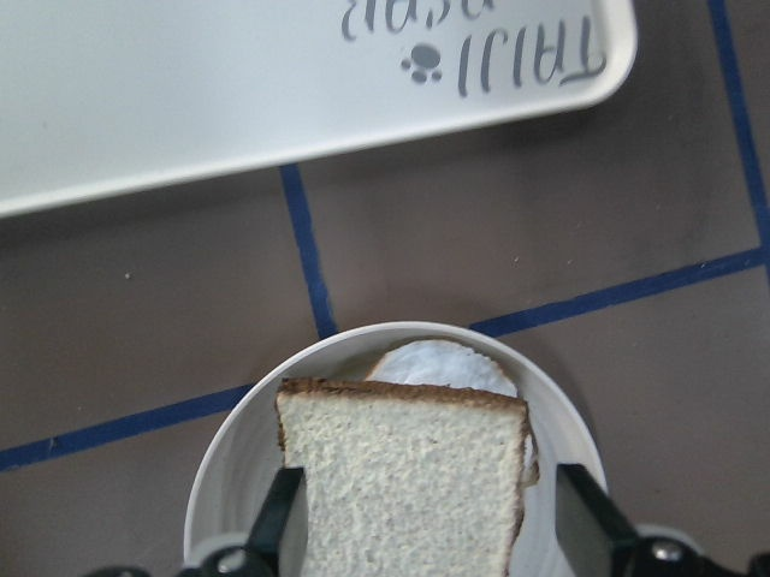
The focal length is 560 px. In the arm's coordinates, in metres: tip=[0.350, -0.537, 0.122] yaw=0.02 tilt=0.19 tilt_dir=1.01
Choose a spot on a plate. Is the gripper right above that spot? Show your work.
Plate: pixel (242, 462)
Going straight down, the gripper lands at: (396, 432)
Gap right in the image ≈ -0.069 m
Gap up in the image ≈ -0.017 m
Image right, in the arm's axes = (cos(yaw), sin(yaw)) = (cos(0.02), sin(0.02)) = (1.000, 0.020)
Image up, in the arm's axes = (-sin(yaw), cos(yaw)) = (-0.020, 1.000)
Move = gap right * image right + gap up * image up = -0.069 * (1.000, 0.020) + (-0.017) * (-0.020, 1.000) = (-0.069, -0.018) m
Target = tip + move = (0.350, -0.537) + (-0.069, -0.018) = (0.281, -0.555) m
Length of the move = sqrt((-0.069)^2 + (-0.018)^2) = 0.071 m
Lined up (within 0.02 m)? 0.071 >= 0.02, so no
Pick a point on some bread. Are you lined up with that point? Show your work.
Bread: pixel (413, 468)
Going straight down, the gripper lands at: (396, 432)
Gap right in the image ≈ 0.007 m
Gap up in the image ≈ -0.016 m
Image right, in the arm's axes = (cos(yaw), sin(yaw)) = (cos(0.02), sin(0.02)) = (1.000, 0.020)
Image up, in the arm's axes = (-sin(yaw), cos(yaw)) = (-0.020, 1.000)
Move = gap right * image right + gap up * image up = 0.007 * (1.000, 0.020) + (-0.016) * (-0.020, 1.000) = (0.007, -0.016) m
Target = tip + move = (0.350, -0.537) + (0.007, -0.016) = (0.357, -0.553) m
Length of the move = sqrt(0.007^2 + (-0.016)^2) = 0.017 m
Lined up (within 0.02 m)? 0.017 < 0.02, so yes
